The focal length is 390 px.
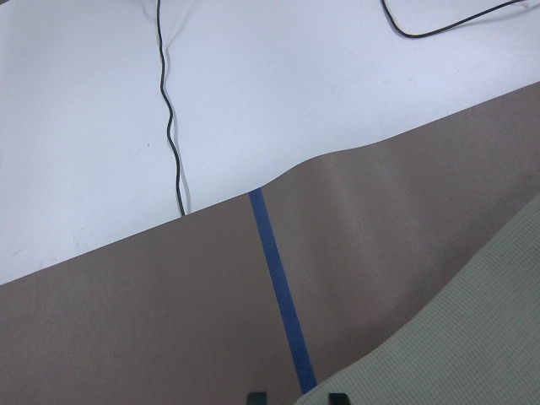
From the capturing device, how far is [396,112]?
419 millimetres

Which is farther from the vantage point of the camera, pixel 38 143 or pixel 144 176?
pixel 38 143

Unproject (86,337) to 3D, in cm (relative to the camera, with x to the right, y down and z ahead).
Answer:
(-13.5, 9.8, 28.8)

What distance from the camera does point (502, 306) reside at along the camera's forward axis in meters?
0.218

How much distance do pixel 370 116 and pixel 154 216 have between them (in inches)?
10.41

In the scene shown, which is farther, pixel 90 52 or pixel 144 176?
pixel 90 52

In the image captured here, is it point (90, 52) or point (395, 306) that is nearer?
point (395, 306)

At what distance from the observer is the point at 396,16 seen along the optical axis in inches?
18.90

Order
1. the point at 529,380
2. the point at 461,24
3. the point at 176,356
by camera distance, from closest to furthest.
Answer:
the point at 529,380
the point at 176,356
the point at 461,24

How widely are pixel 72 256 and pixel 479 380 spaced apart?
418mm

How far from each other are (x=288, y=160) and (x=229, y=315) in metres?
0.212

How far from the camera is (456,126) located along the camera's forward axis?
0.276 metres

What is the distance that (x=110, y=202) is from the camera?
47.2 cm

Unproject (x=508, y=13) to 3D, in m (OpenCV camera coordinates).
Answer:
(0.266, -0.215, 0.436)

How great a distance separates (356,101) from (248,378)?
1.043 feet

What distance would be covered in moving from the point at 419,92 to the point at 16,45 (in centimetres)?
69.0

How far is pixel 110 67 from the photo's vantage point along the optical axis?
1.944ft

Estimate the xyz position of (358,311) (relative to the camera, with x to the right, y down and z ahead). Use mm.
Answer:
(54, 65, 240)

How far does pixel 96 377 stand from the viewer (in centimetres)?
27.2

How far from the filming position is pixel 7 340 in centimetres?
30.5

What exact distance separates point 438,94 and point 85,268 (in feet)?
1.245

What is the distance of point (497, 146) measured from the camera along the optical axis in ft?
0.857

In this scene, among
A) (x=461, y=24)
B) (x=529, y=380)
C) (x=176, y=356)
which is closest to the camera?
(x=529, y=380)
